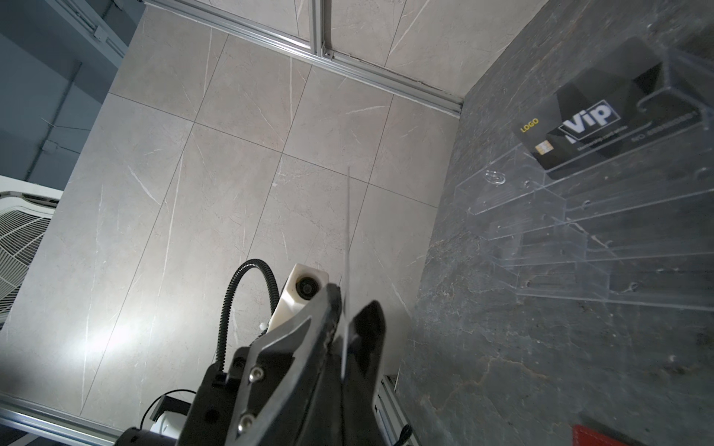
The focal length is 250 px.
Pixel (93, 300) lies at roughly 24 inches from the camera.
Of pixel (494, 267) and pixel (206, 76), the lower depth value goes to pixel (494, 267).
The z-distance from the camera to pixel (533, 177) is 9 inches.
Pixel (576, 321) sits 9 inches from the camera.
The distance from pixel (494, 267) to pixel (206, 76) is 32 inches.
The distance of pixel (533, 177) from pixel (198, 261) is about 27 inches.
